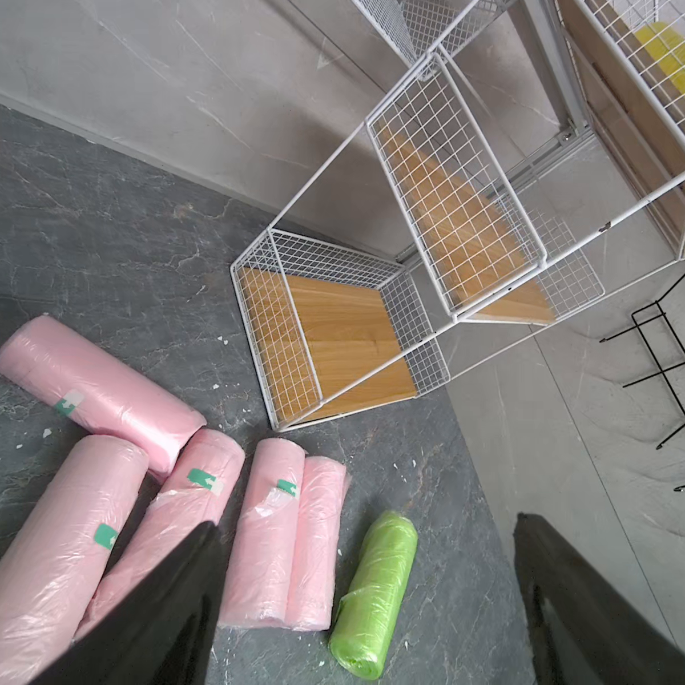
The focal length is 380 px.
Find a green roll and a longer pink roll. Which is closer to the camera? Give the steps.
Green roll: pixel (370, 605), depth: about 35.6 cm
Longer pink roll: pixel (12, 633), depth: about 19.2 cm
Comparison: 19.2 < 35.6
Answer: longer pink roll
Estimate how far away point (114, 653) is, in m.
0.06
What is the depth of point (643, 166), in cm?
34.9
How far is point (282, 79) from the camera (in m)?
0.45
